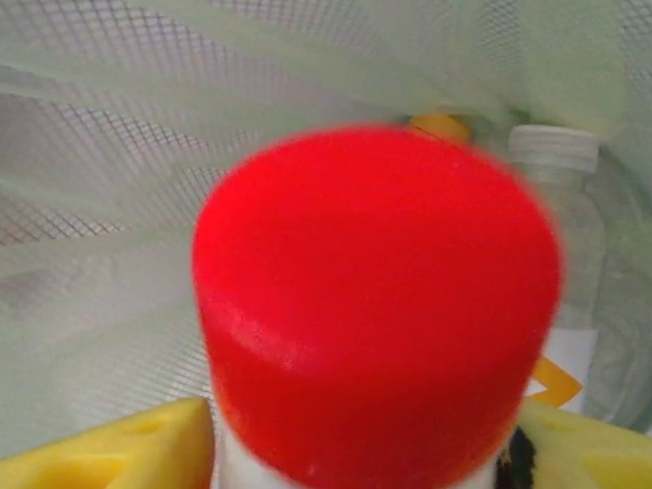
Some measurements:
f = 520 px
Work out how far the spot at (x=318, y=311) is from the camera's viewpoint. Its depth is about 55 mm.
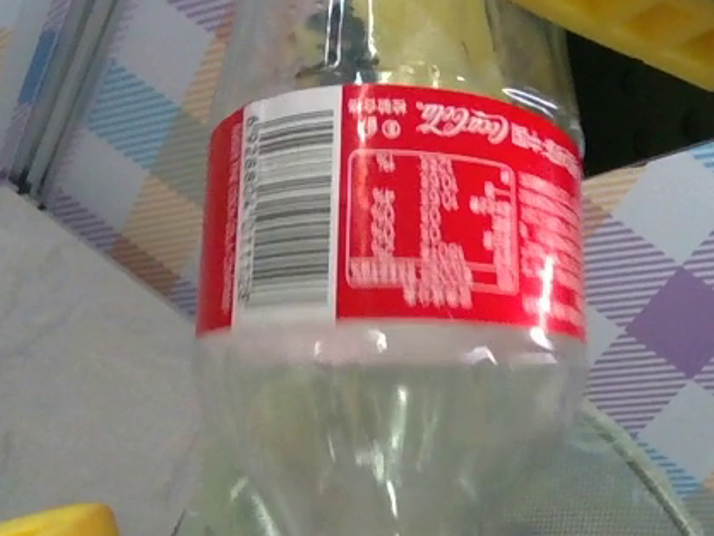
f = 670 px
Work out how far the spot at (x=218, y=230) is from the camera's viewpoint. Its depth is about 100 mm.
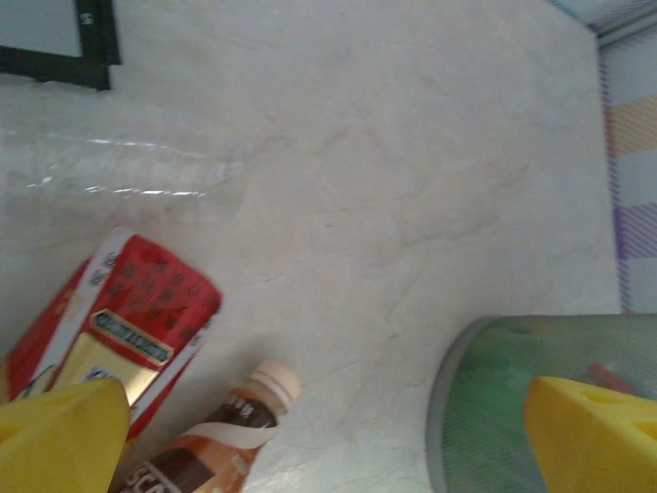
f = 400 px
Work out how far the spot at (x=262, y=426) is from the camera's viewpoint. Its depth is about 229 mm.
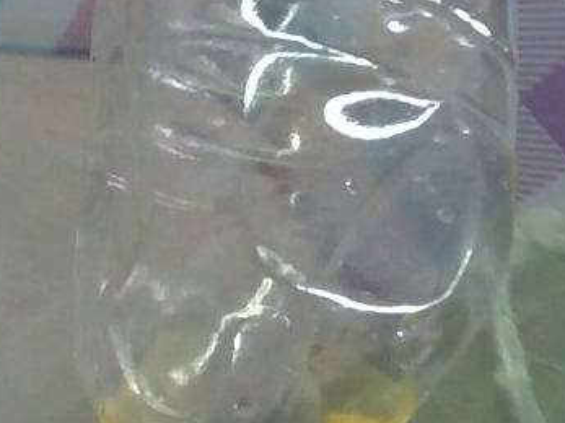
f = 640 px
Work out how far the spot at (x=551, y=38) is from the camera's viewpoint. Its depth is about 671 mm.
